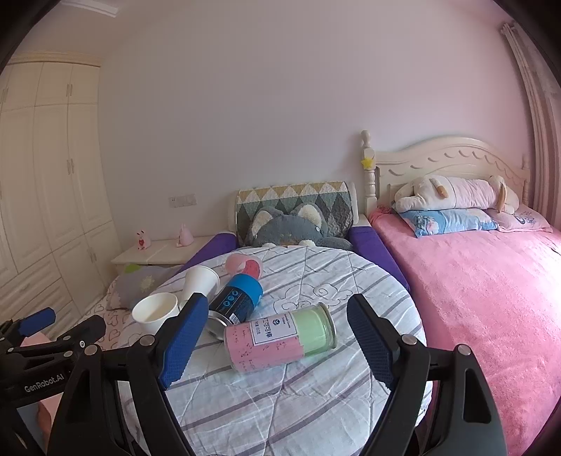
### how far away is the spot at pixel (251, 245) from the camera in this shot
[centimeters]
112.3 centimetres

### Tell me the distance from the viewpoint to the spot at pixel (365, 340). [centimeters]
8.6 centimetres

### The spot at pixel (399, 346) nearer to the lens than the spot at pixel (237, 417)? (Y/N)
Y

